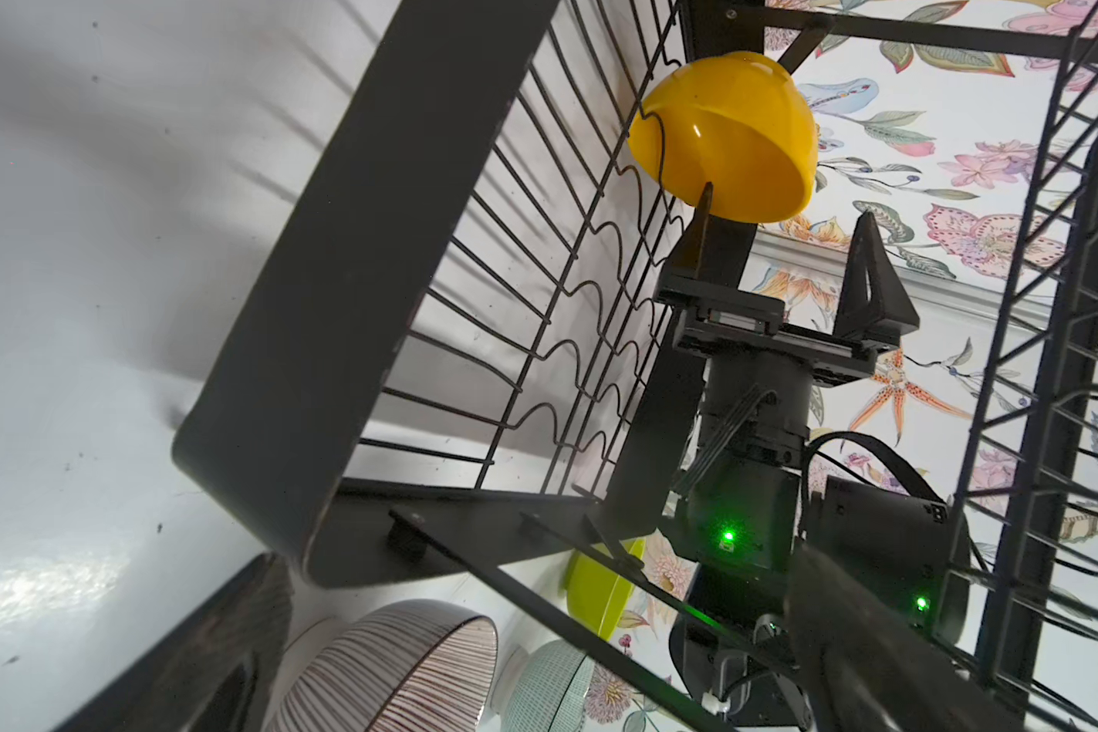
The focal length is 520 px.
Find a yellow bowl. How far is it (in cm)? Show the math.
Location: (730, 115)
Edge pixels: (651, 92), (814, 173)
Span in the image = √((814 − 651)² + (173 − 92)²) = 182 px
Physical span ≈ 9.1 cm
Distance from the camera = focal length × physical span ÷ span in the image = 520 × 9.1 ÷ 182 = 26.0 cm
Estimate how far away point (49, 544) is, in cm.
12.5
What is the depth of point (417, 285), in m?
0.101
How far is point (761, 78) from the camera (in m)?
0.251
